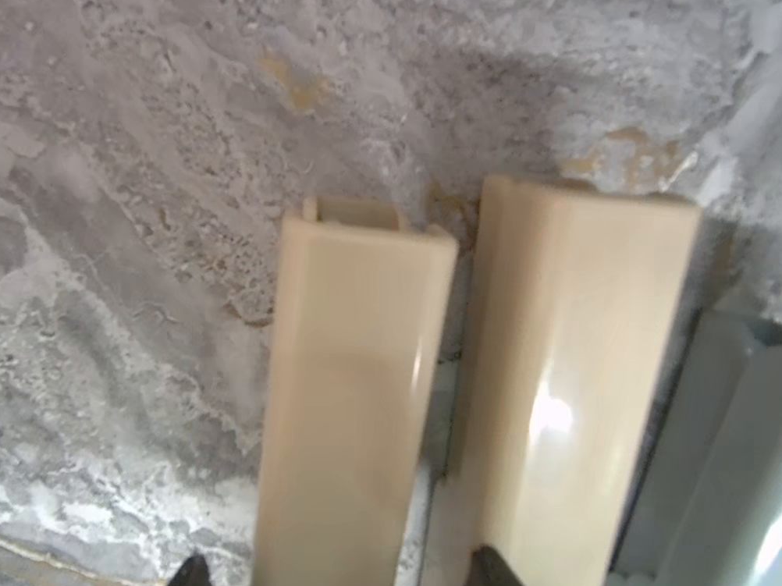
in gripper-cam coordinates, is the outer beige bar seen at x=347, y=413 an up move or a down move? up
